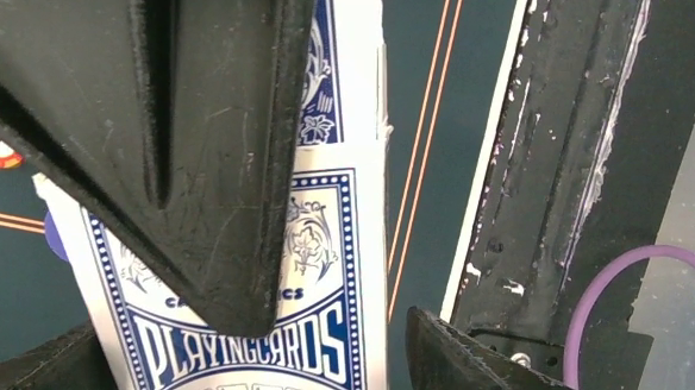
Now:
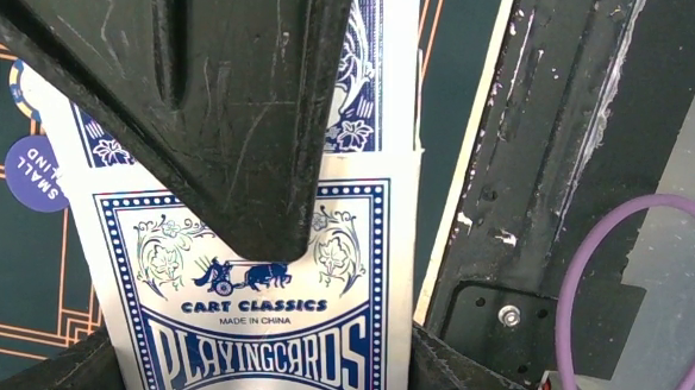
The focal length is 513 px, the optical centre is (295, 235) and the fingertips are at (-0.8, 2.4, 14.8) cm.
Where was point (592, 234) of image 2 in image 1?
[595, 283]
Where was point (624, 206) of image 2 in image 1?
[625, 256]
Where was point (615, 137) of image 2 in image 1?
[613, 192]
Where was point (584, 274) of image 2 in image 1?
[590, 321]
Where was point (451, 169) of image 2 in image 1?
[458, 225]
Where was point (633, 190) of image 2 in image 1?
[633, 242]
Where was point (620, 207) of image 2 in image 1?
[621, 257]
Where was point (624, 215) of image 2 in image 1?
[625, 265]
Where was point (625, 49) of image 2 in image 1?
[616, 112]
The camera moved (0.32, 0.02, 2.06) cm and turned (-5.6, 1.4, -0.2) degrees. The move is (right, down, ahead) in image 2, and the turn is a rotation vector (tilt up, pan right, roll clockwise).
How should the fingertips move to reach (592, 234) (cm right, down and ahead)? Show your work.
Same point in image 1: (595, 283)
Lens distortion: small
Without the rotation = (595, 283) rotated by (5.6, -1.4, 0.2) degrees = (577, 233)
Shift in x = 577 - 592 = -15 px
Pixels from centre = 577 - 295 = 282 px
Depth = (focal length × move right - pixels from centre × move ahead) / shift = (513 × 0.32 - 282 × 2.06) / (-15) = (164.16 - 580.92) / (-15) = -416.76 / (-15) = 27.8 cm
Right of the camera = (x - centre x) × depth / focal length = (592 - 295) × 27.8 / 513 = 16.1 cm
Down from the camera = (y - centre y) × depth / focal length = (234 - 235) × 27.8 / 513 = -0.1 cm
From the fingertips = (right, down, depth) - fingertips = (16.1, -0.1, 27.8) - (-0.8, 2.4, 14.8) = (16.9, -2.5, 13.0) cm
If I closed now, would that point be between the fingertips? no
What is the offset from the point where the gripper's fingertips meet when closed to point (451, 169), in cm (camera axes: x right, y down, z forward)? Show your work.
Same point in image 1: (458, 225)
Lens distortion: small
Without the rotation = (458, 225) rotated by (5.6, -1.4, 0.2) degrees = (445, 175)
Shift in x = 445 - 451 = -6 px, too small to triangulate
Depth by eye ≈ 30.5 cm
Right of the camera = (x - centre x) × depth / focal length = (451 - 295) × 30.5 / 513 = 9.3 cm
Down from the camera = (y - centre y) × depth / focal length = (169 - 235) × 30.5 / 513 = -3.9 cm
From the fingertips = (right, down, depth) - fingertips = (9.3, -3.9, 30.5) - (-0.8, 2.4, 14.8) = (10.1, -6.3, 15.7) cm
If I closed now, would that point be between the fingertips? no
